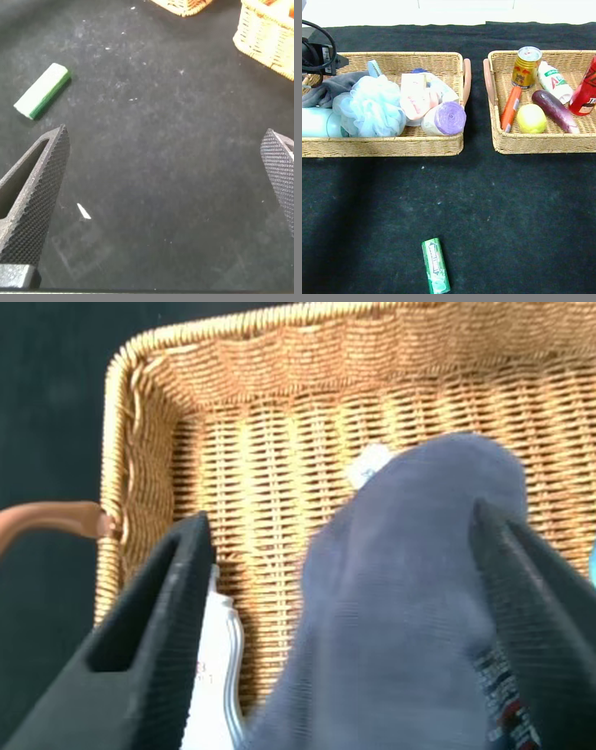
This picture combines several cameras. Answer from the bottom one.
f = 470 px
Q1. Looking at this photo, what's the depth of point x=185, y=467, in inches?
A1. About 11.0 inches.

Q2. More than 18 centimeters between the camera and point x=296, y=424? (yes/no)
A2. Yes.

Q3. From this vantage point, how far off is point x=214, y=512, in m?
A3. About 0.270 meters.

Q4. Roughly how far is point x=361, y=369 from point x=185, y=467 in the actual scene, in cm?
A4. About 11.6 centimeters.

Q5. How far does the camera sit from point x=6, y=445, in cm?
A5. About 31.3 centimeters.

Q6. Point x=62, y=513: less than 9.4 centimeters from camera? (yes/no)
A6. No.

